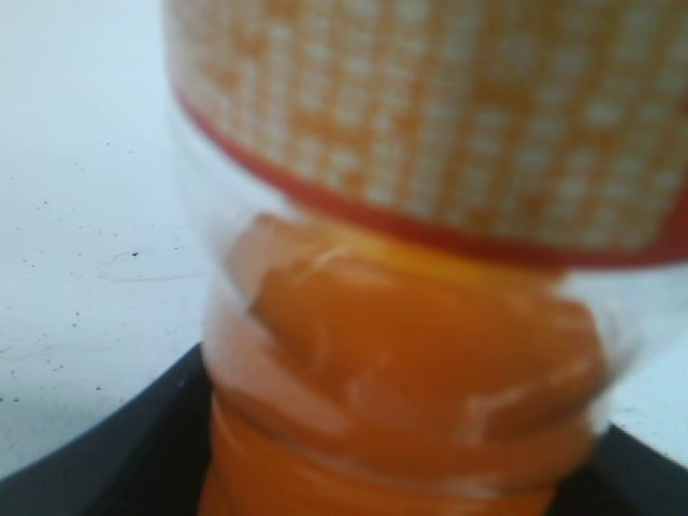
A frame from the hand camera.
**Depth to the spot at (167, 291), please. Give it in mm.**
145

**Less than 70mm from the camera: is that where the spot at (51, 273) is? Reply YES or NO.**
NO.

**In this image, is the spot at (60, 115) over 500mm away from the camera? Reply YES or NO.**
NO.

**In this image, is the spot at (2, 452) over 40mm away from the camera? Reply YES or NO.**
YES.

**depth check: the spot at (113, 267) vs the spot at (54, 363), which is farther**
spot at (113, 267)

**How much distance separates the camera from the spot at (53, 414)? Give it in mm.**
116

